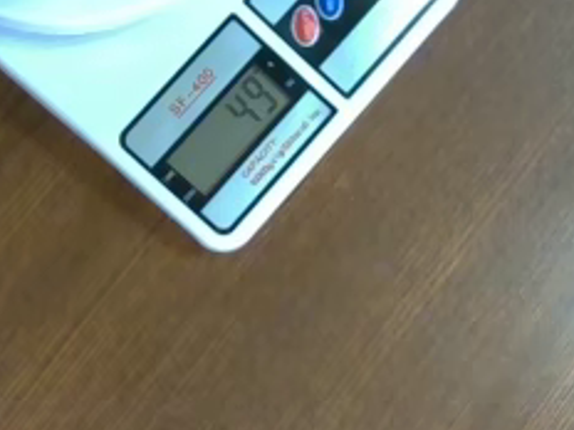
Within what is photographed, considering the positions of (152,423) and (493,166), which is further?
(493,166)

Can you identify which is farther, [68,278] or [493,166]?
[493,166]

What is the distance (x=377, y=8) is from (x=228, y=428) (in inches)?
6.93

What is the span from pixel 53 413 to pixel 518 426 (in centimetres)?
18.6

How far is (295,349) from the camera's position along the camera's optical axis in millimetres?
318

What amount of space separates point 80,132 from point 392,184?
0.126m

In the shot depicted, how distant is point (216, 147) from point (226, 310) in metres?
0.064

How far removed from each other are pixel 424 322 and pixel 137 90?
5.72 inches

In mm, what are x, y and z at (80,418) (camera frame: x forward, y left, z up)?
(304, 81, -80)

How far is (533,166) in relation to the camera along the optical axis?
34.4 cm

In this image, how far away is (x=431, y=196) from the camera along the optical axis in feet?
1.103

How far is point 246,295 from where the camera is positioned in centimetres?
32.0

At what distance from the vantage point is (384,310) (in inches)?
12.81

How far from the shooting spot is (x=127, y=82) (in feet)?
1.006

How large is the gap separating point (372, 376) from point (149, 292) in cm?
9.5

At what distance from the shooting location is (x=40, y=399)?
30.3 cm

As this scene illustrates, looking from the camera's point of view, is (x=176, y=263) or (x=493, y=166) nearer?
(x=176, y=263)

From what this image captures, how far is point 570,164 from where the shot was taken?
1.135ft

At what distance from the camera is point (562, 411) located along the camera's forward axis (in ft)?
1.071

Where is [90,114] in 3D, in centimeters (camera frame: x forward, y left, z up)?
(30.3, 7.4, 3.7)

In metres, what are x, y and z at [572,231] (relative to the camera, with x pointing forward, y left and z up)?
(0.341, -0.118, -0.007)
